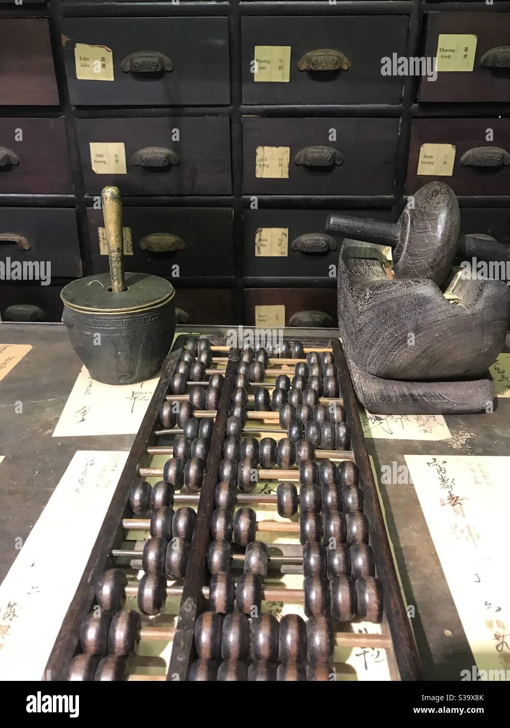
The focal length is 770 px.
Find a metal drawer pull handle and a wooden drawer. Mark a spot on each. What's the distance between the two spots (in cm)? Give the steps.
Metal drawer pull handle: pixel (324, 61), depth: about 96.2 cm
Wooden drawer: pixel (148, 61), depth: about 96.1 cm
Gap across the image: about 21.9 cm
Depth gap = 96.2 - 96.1 = 0.1 cm
Distance = sqrt(gap across the image^2 + depth gap^2) = sqrt(21.9^2 + 0.1^2) = 21.9 cm
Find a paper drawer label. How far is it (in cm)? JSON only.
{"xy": [455, 52], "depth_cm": 96.2}
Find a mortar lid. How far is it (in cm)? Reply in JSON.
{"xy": [117, 302], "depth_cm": 85.3}
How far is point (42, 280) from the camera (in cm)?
111.4
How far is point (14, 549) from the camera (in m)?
0.683
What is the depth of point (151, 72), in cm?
97.6
